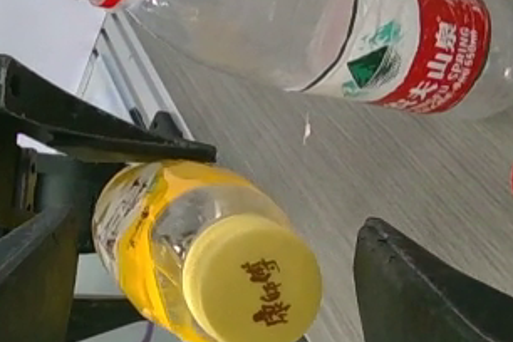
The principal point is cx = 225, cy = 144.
### I need the 3D location of the red label in the camera's coordinate frame (x right, y down, z forward). What is it in m?
0.097, -0.051, 0.278

